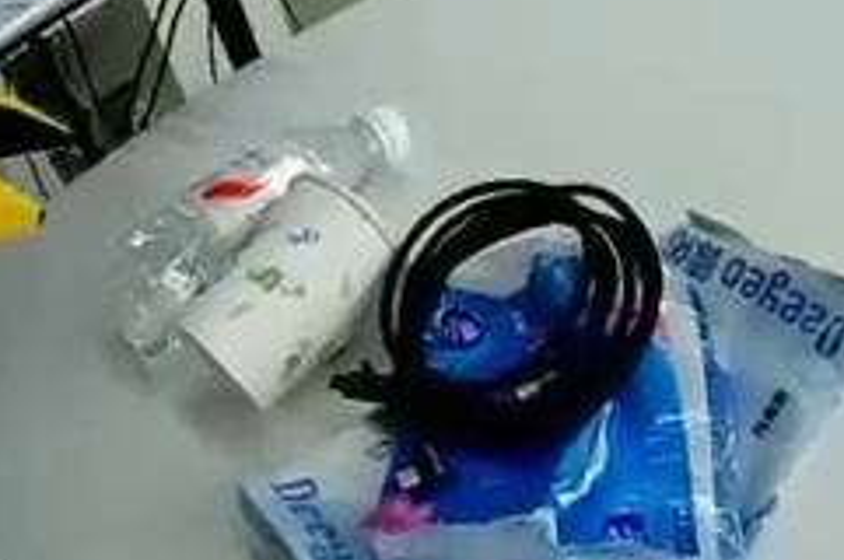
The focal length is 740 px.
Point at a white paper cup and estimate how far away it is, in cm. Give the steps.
Position in the image: (292, 292)
Edges: (221, 373), (368, 208)
Apparent span = sqrt((368 - 221)^2 + (373 - 208)^2) = 221 px
True span: about 8.4 cm
Depth = focal length * true span / apparent span = 740 * 8.4 / 221 = 28.1 cm
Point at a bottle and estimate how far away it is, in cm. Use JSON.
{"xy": [176, 250], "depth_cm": 31.7}
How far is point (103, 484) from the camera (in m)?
0.277
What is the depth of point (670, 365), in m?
0.246
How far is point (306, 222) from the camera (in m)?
0.276
